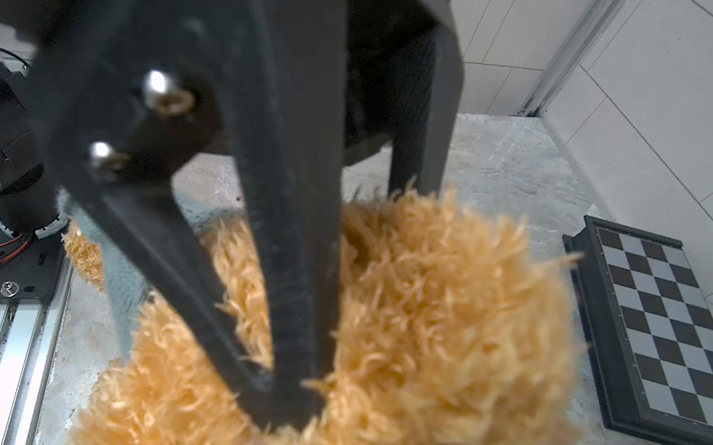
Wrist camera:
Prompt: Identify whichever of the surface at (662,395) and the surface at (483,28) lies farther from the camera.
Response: Looks like the surface at (483,28).

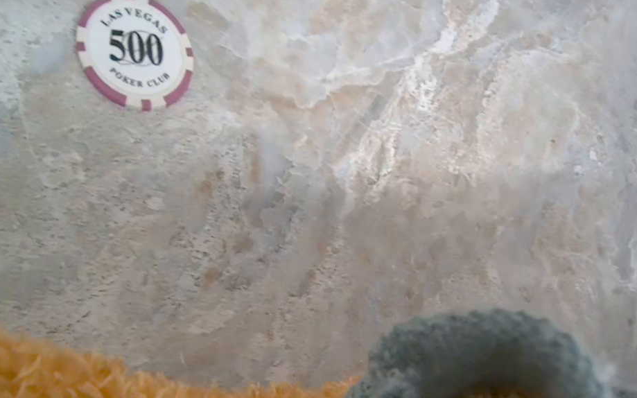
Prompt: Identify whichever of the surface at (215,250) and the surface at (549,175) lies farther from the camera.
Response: Looks like the surface at (549,175).

